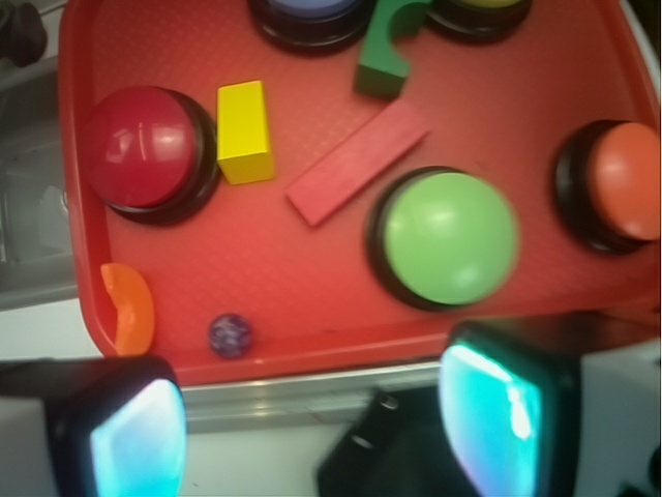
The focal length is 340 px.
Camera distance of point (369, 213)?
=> 213 millimeters
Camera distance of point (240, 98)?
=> 211 millimeters
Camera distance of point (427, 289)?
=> 186 millimeters
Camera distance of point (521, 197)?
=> 214 millimeters
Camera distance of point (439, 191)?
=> 185 millimeters
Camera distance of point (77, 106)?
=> 212 millimeters
